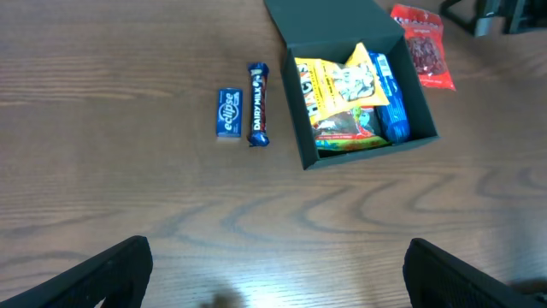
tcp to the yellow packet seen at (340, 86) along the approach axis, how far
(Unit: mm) 375 mm
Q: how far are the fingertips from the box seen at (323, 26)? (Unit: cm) 44.4 cm
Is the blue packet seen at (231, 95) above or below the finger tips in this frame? above
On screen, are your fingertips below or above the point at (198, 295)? above
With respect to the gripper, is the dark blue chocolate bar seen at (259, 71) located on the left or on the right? left
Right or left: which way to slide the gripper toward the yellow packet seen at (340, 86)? right
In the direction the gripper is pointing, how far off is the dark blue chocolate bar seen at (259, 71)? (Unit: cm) 40.6 cm
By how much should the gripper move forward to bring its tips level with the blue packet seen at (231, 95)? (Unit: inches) 14.8 in
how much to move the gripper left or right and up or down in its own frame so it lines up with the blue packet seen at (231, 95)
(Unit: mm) left by 72 mm and down by 41 mm
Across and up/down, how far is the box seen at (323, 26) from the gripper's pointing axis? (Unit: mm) right by 79 mm and up by 61 mm
